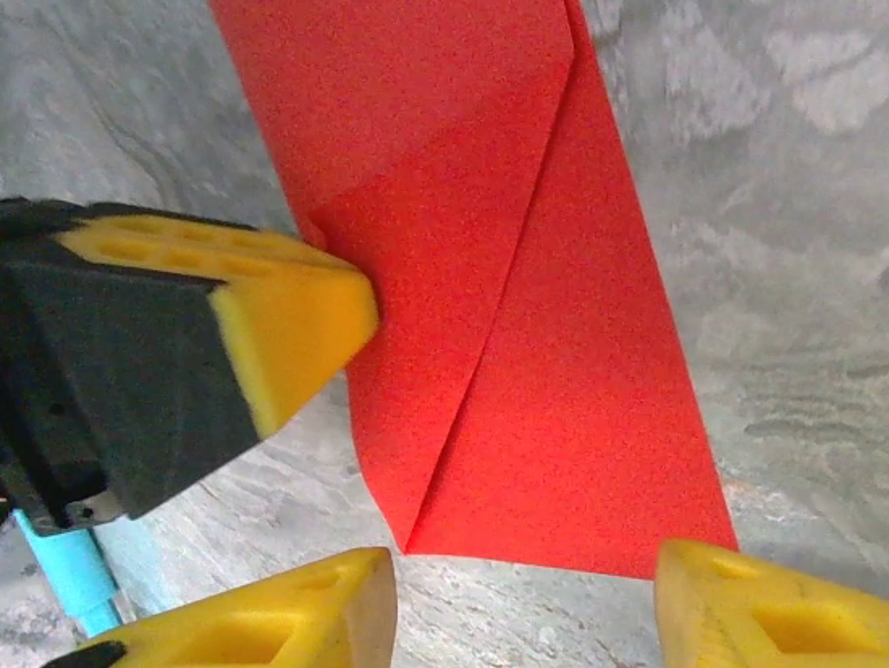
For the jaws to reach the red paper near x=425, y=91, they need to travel 0.020 m left, 0.062 m up and 0.067 m forward.
